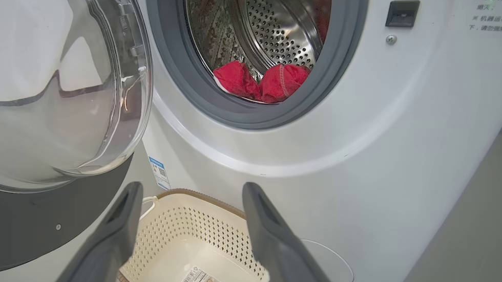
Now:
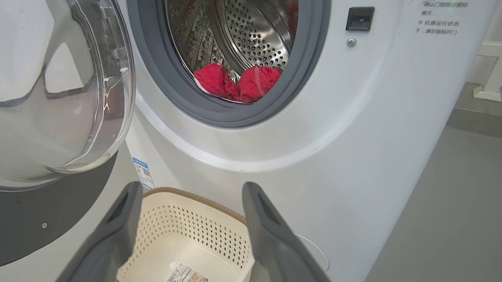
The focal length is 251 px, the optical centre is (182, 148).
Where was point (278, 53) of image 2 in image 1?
[303, 51]
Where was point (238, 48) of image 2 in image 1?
[260, 45]
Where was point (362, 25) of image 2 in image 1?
[404, 21]
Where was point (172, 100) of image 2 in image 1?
[191, 99]
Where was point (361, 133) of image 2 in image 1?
[399, 141]
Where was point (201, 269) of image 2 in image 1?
[216, 274]
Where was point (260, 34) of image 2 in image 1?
[284, 30]
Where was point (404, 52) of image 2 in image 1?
[455, 51]
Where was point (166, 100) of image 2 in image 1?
[184, 99]
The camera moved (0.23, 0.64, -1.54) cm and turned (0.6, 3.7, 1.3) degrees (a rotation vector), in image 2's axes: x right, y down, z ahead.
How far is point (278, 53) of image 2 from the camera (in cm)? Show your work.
In image 1: (303, 51)
Lens distortion: small
Without the rotation = (303, 51) rotated by (-0.6, -3.7, -1.3) degrees = (281, 54)
Shift in x = 281 − 278 = 3 px, too small to triangulate
Depth ≈ 63.7 cm
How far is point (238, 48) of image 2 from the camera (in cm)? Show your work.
In image 1: (260, 45)
Lens distortion: small
Without the rotation = (260, 45) rotated by (-0.6, -3.7, -1.3) degrees = (240, 48)
Shift in x = 240 − 238 = 2 px, too small to triangulate
Depth ≈ 65.0 cm
